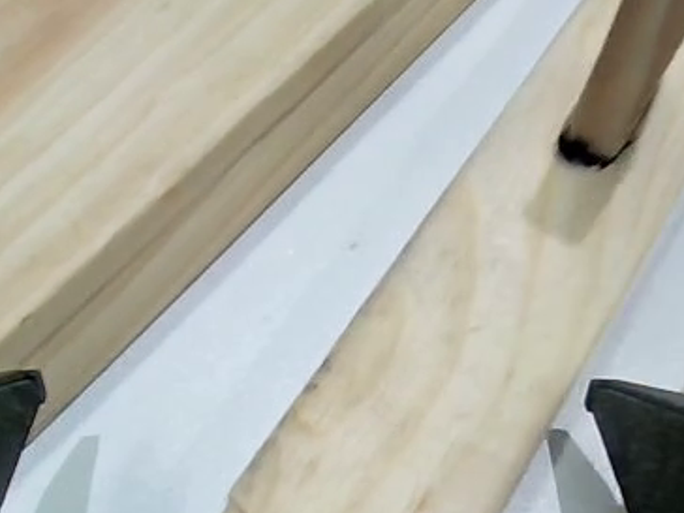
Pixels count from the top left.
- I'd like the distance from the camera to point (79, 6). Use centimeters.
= 15.5
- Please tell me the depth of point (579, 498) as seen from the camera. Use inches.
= 3.9
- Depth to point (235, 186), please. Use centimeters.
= 13.4
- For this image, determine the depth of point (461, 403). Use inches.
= 3.5
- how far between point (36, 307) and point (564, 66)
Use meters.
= 0.118
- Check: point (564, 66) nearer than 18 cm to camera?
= yep
